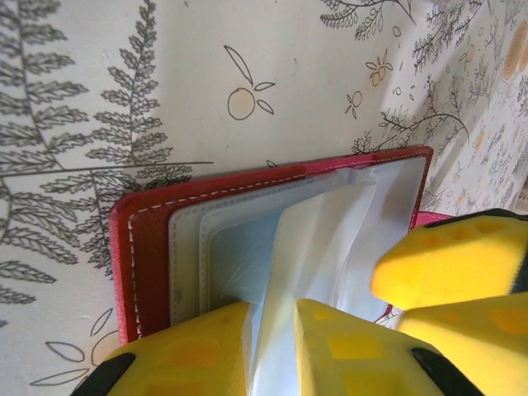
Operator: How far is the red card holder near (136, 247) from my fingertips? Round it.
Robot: 2 inches, roughly.
